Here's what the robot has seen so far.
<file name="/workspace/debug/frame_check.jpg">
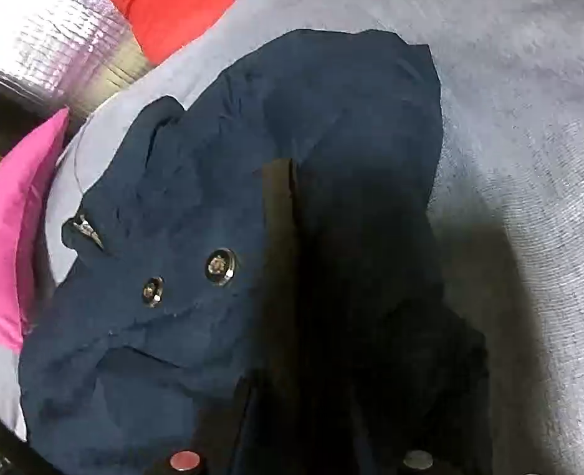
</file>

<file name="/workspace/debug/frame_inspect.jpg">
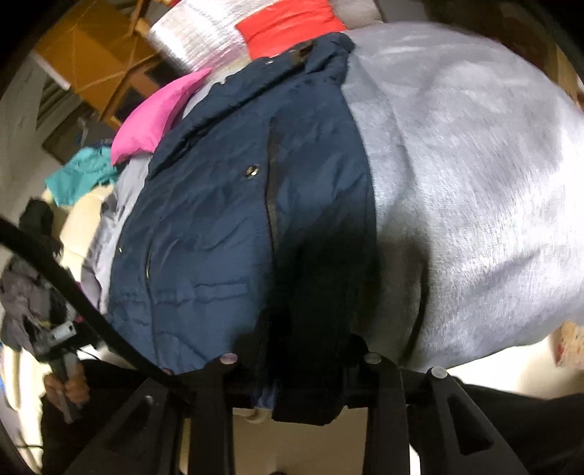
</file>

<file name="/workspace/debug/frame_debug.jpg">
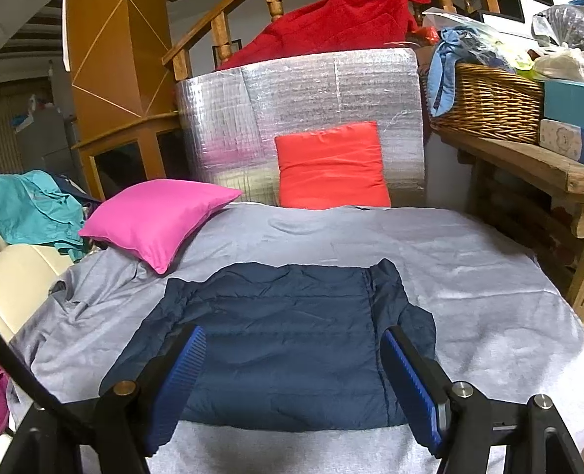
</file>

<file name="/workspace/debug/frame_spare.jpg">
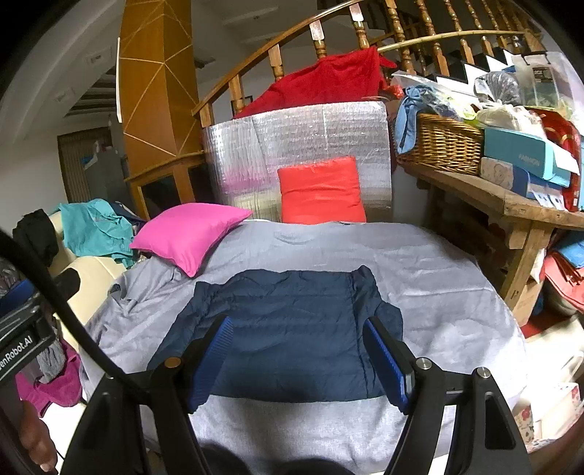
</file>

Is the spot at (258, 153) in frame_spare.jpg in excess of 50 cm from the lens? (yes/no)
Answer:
Yes
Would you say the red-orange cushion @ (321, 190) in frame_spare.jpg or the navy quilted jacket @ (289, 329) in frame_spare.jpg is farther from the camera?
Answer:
red-orange cushion
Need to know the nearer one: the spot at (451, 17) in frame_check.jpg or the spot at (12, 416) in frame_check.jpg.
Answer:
spot at (451, 17) in frame_check.jpg
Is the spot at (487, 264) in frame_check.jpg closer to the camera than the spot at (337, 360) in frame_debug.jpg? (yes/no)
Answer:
Yes
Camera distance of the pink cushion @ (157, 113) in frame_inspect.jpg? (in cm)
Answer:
49.8
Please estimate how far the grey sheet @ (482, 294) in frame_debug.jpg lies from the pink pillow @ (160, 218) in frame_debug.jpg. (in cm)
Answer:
78.6
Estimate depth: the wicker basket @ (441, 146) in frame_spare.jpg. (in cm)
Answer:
59.5
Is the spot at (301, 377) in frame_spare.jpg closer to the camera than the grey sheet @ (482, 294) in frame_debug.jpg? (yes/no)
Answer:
Yes
